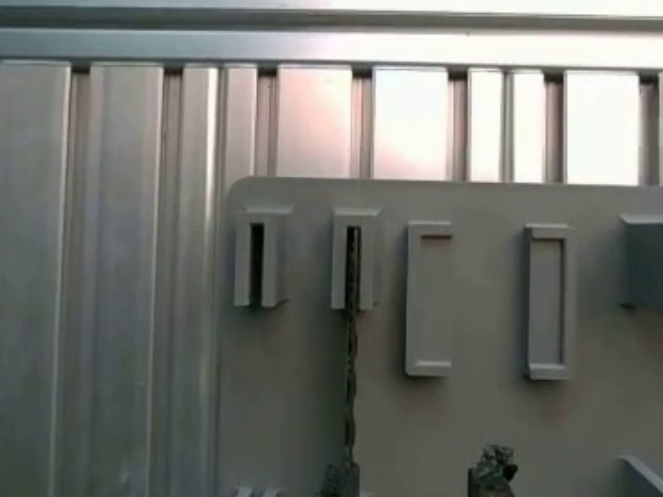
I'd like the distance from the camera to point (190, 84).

The camera is 298 mm from point (190, 84).

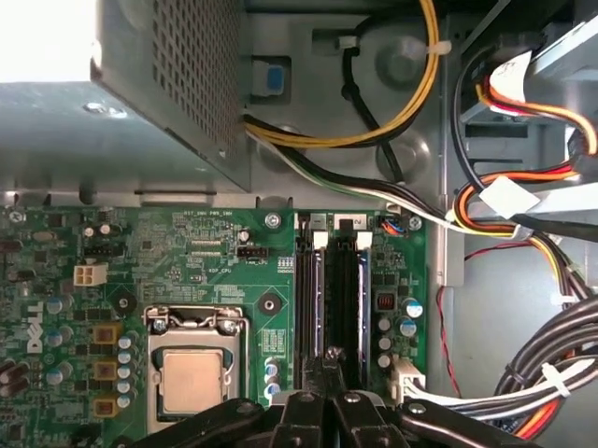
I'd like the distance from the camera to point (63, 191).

The camera is 197 mm from point (63, 191).

